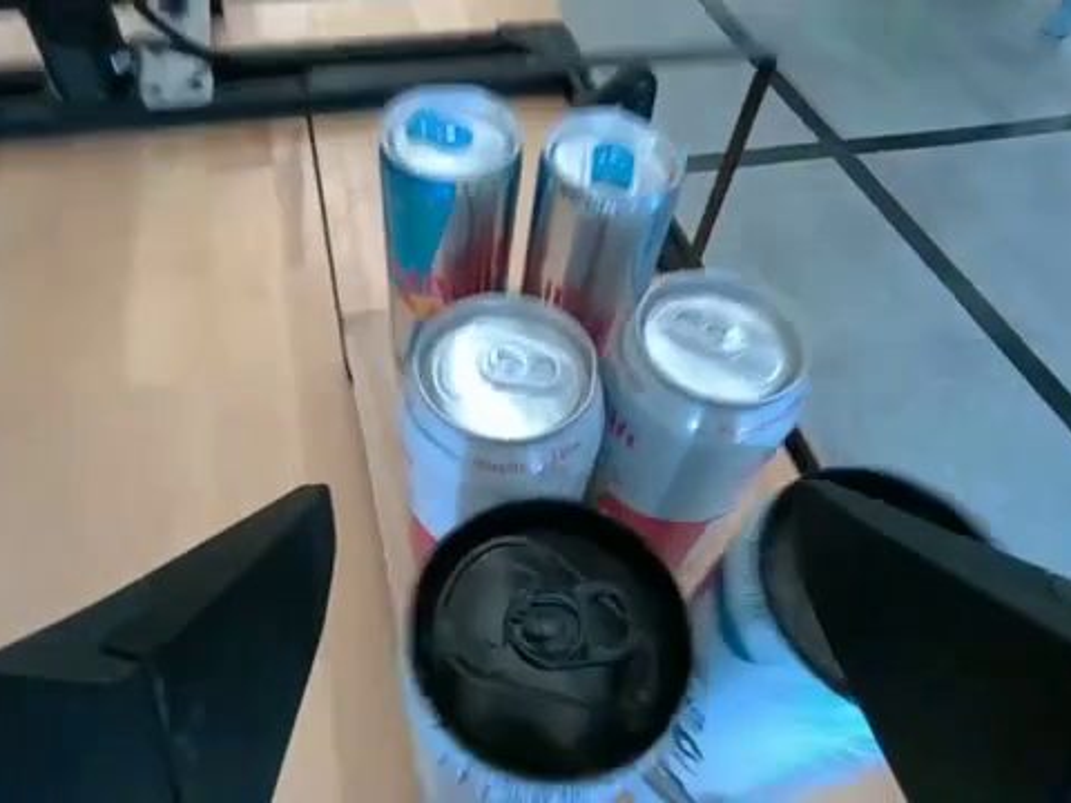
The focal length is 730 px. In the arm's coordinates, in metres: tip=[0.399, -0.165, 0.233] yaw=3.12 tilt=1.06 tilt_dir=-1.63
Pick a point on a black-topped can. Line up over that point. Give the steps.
Black-topped can: pixel (545, 630)
Spot straight below the gripper: (532, 619)
Gap right in the picture ≈ 0.002 m
Gap up in the picture ≈ -0.003 m
Picture right, in the arm's axes = (cos(yaw), sin(yaw)) = (cos(3.12), sin(3.12)) = (-1.000, 0.022)
Picture up, in the arm's axes = (-sin(yaw), cos(yaw)) = (-0.022, -1.000)
Move = gap right × picture right + gap up × picture up = 0.002 × (-1.000, 0.022) + (-0.003) × (-0.022, -1.000) = (-0.002, 0.003) m
New position = tip + move = (0.399, -0.165) + (-0.002, 0.003) = (0.397, -0.162) m
Distance to move = √((-0.002)² + 0.003²) = 0.004 m
Lined up before moving (within 0.02 m)? 0.004 < 0.02, so yes
